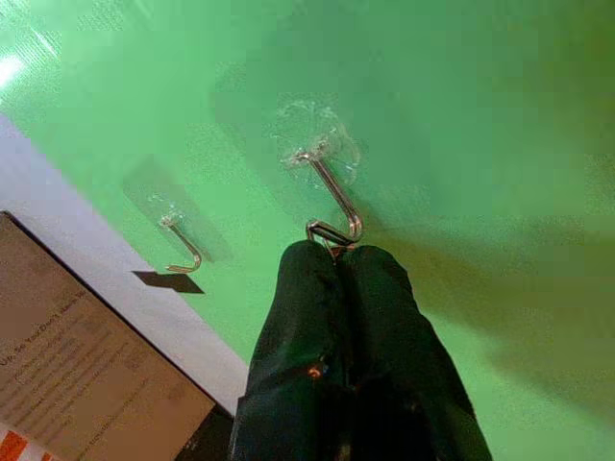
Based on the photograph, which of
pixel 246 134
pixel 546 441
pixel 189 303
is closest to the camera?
pixel 246 134

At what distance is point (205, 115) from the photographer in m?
0.123

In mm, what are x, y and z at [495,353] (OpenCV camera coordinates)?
(63, 42, 128)

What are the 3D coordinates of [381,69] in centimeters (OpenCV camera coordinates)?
(1.6, -3.4, 8.2)

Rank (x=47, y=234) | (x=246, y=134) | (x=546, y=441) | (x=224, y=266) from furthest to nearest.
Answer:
1. (x=47, y=234)
2. (x=224, y=266)
3. (x=546, y=441)
4. (x=246, y=134)

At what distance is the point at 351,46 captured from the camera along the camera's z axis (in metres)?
0.082

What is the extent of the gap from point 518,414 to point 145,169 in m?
0.188

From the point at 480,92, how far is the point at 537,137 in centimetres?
1.4

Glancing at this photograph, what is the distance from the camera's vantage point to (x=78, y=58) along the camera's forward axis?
0.147 meters

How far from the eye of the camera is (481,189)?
8.8cm

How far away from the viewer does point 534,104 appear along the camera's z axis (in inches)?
2.81

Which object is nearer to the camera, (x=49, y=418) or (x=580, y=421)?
(x=580, y=421)

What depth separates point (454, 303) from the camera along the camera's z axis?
119 millimetres

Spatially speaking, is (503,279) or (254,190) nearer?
(503,279)

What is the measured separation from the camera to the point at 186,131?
135 millimetres

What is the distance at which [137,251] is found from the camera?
0.273 meters

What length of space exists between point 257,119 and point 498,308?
0.089 meters

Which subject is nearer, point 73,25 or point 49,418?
point 73,25

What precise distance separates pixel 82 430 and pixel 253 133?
59.1 cm

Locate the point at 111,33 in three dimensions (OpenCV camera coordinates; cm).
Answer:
(-6.3, -6.4, 12.4)

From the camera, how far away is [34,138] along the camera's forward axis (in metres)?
0.235

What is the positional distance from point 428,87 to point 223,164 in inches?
3.10

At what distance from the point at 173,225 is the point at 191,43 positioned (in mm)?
110
